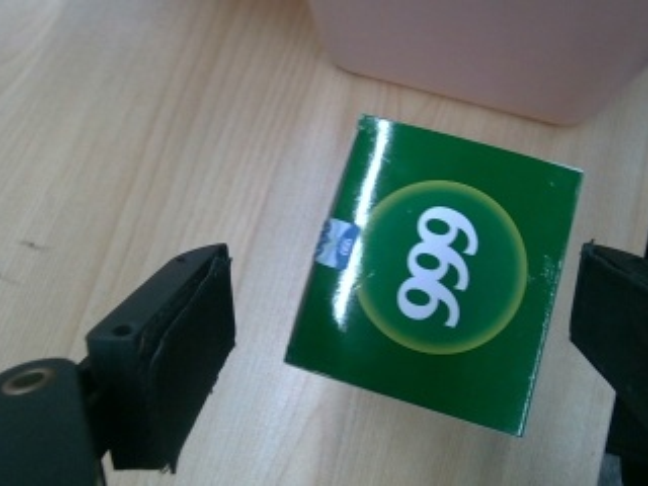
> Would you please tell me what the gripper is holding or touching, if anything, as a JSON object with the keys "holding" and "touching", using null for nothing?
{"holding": null, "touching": null}
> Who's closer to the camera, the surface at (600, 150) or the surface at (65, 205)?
The surface at (600, 150).
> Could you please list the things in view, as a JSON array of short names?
["green box with 999 on it", "pink container", "black gripper fingers", "light wooden surface"]
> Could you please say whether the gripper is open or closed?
It is open
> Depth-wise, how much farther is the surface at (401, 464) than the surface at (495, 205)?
Roughly 6.2 cm.
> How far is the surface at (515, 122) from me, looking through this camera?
Roughly 21.3 cm.
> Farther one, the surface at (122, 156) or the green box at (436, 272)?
The surface at (122, 156).
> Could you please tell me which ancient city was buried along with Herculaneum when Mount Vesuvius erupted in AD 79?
Pompeii
